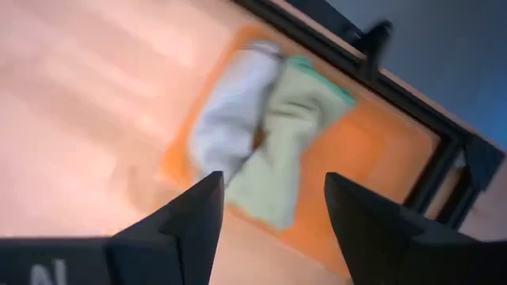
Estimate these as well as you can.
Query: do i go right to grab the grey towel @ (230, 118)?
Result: no
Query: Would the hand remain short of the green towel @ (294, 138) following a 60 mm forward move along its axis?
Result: yes
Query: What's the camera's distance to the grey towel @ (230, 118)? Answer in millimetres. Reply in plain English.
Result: The camera is 271 mm from the grey towel @ (230, 118).
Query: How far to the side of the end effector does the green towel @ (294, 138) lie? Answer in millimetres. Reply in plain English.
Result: I'd say 30 mm right.
